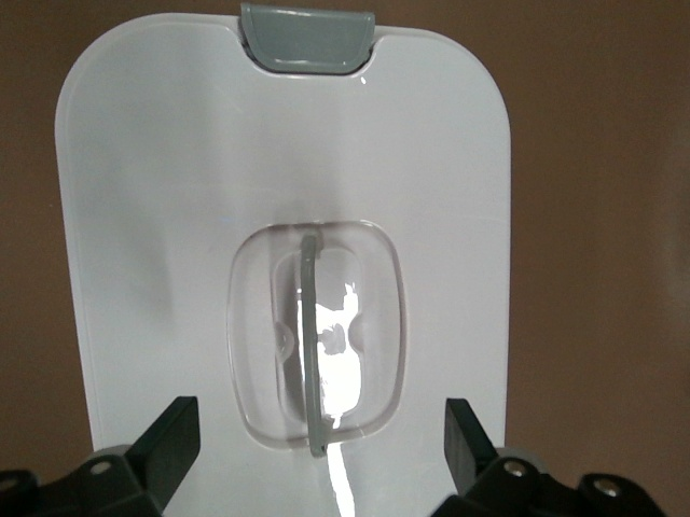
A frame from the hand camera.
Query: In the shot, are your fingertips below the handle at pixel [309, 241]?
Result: yes
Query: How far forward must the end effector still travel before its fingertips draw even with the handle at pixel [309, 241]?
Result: ~62 mm
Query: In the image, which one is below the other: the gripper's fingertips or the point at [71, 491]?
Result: the point at [71, 491]
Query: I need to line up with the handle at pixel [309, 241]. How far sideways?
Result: left: 10 mm
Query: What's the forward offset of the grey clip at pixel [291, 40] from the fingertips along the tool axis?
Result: ~49 mm
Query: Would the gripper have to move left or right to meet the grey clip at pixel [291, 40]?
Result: left
